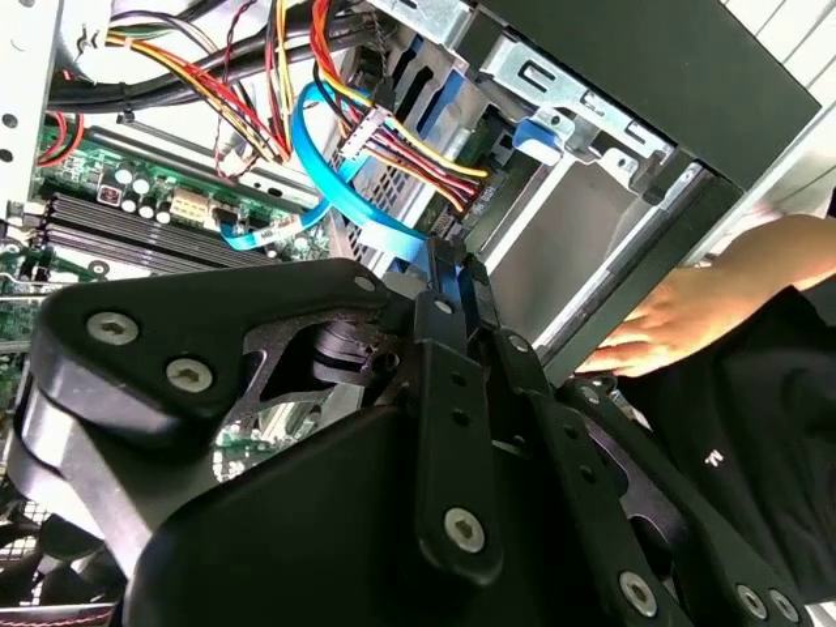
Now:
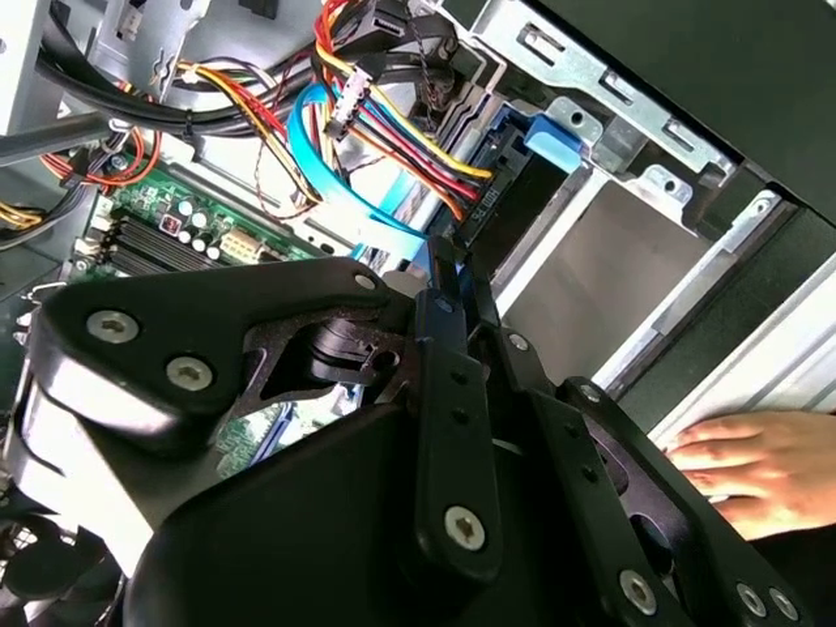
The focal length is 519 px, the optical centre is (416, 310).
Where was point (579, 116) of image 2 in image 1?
[557, 119]
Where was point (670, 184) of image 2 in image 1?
[622, 161]
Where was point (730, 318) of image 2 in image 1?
[663, 257]
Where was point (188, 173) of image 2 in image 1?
[114, 135]
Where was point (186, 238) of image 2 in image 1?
[131, 207]
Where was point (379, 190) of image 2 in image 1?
[320, 129]
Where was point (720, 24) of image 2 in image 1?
[674, 52]
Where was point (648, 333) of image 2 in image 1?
[603, 274]
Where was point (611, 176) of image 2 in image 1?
[577, 158]
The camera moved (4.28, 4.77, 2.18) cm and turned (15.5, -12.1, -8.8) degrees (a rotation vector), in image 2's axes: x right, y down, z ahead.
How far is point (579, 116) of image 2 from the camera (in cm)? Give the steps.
Match in image 1: (557, 119)
Lens distortion: small
Corrected for the turn = (557, 119) rotated by (-15.5, 12.1, 8.8) degrees = (690, 290)
Disparity in y = 290 − 116 = 174 px
Pixels from centre = 290 − 310 = -20 px
Depth = (focal length × move down − pixels from centre × move ahead) / disparity = (519 × 4.77 − (-20) × 2.18) / 174 = (2475.63 − (-43.6)) / 174 = 2519.23 / 174 = 14.5 cm
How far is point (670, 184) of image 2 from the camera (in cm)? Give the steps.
Match in image 1: (622, 161)
Lens distortion: small
Corrected for the turn = (622, 161) rotated by (-15.5, 12.1, 8.8) degrees = (765, 341)
Disparity in y = 341 − 184 = 157 px
Pixels from centre = 341 − 310 = 31 px
Depth = (focal length × move down − pixels from centre × move ahead) / disparity = (519 × 4.77 − 31 × 2.18) / 157 = (2475.63 − 67.58) / 157 = 2408.05 / 157 = 15.3 cm
